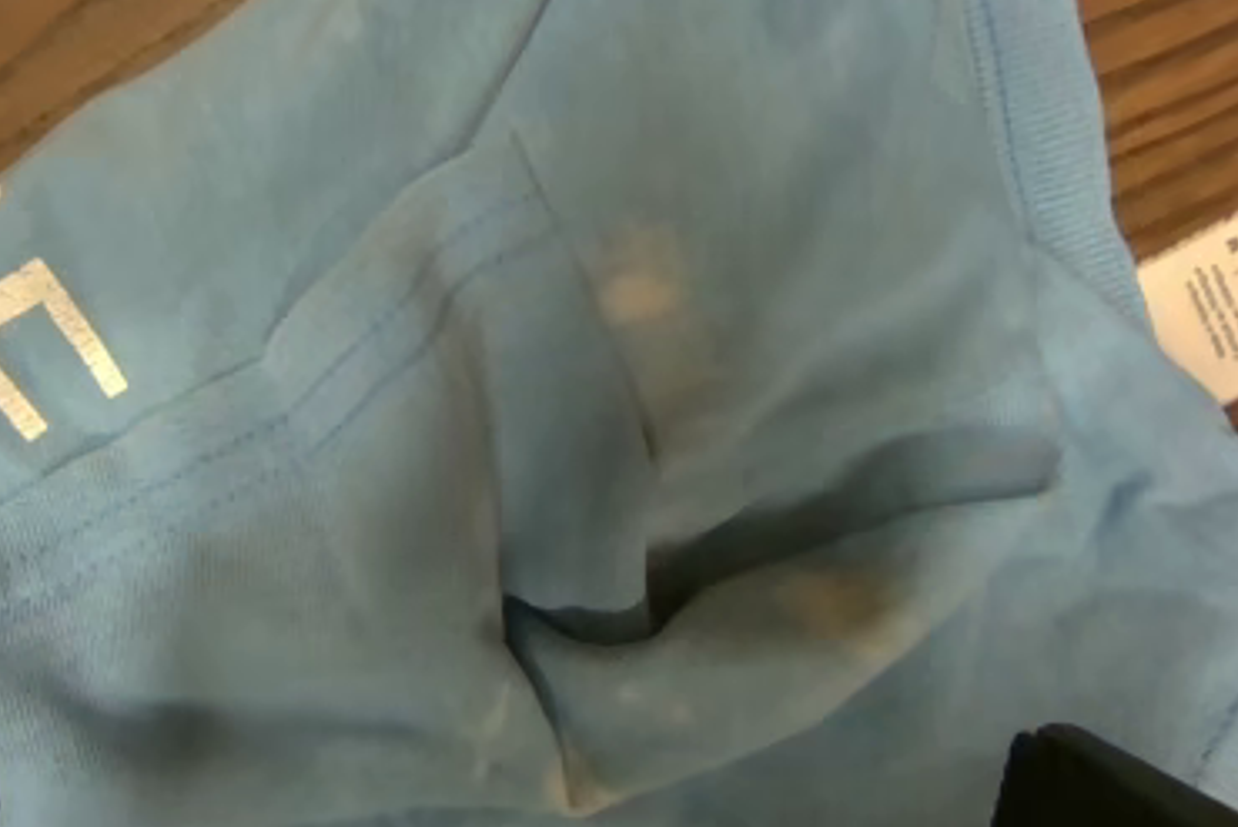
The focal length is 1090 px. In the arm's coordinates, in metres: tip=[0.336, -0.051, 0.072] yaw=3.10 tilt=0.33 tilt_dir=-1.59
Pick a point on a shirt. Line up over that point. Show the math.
Shirt: at (570, 490)
Spot straight below the gripper: (496, 581)
Offset right in the image ≈ 0.011 m
Offset up in the image ≈ 0.012 m
Image right, in the arm's axes = (cos(yaw), sin(yaw)) = (cos(3.10), sin(3.10)) = (-0.999, 0.042)
Image up, in the arm's axes = (-sin(yaw), cos(yaw)) = (-0.042, -0.999)
Move = offset right × image right + offset up × image up = 0.011 × (-0.999, 0.042) + 0.012 × (-0.042, -0.999) = (-0.011, -0.012) m
Target = tip + move = (0.336, -0.051) + (-0.011, -0.012) = (0.325, -0.063) m
Distance to move = √((-0.011)² + (-0.012)²) = 0.016 m
Lined up before moving (within 0.02 m)? 0.016 < 0.02, so yes
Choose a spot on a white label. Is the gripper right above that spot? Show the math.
White label: at (1236, 309)
Spot straight below the gripper: (496, 581)
Offset right in the image ≈ 0.116 m
Offset up in the image ≈ 0.040 m
Image right, in the arm's axes = (cos(yaw), sin(yaw)) = (cos(3.10), sin(3.10)) = (-0.999, 0.042)
Image up, in the arm's axes = (-sin(yaw), cos(yaw)) = (-0.042, -0.999)
Move = offset right × image right + offset up × image up = 0.116 × (-0.999, 0.042) + 0.040 × (-0.042, -0.999) = (-0.118, -0.035) m
Target = tip + move = (0.336, -0.051) + (-0.118, -0.035) = (0.218, -0.086) m
Distance to move = √((-0.118)² + (-0.035)²) = 0.123 m
Lined up (within 0.02 m)? 0.123 ≥ 0.02, so no
